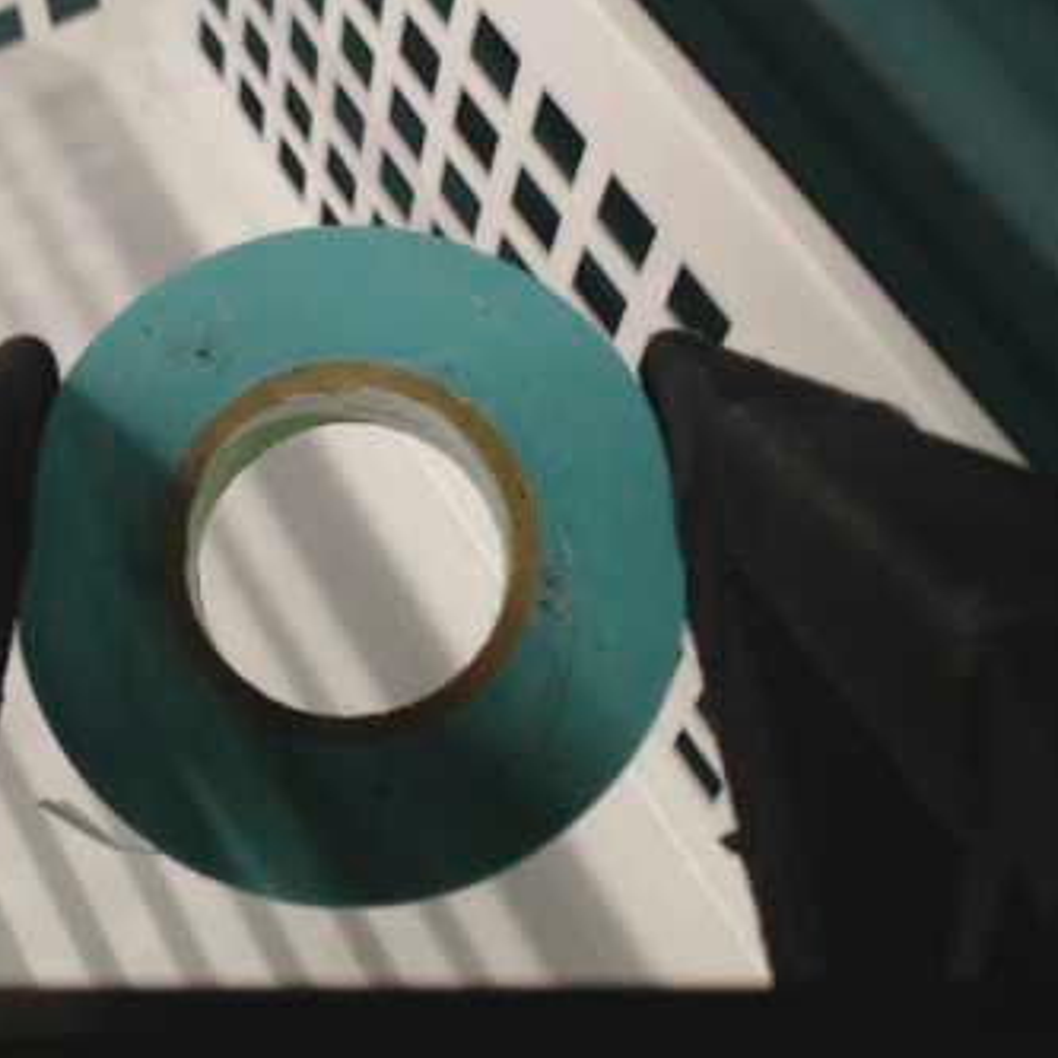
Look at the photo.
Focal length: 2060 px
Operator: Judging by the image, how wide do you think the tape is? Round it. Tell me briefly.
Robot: The estimated width of the tape is 5 cm.
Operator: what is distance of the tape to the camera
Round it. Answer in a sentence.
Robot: The image puts the tape at a depth of 14 cm.
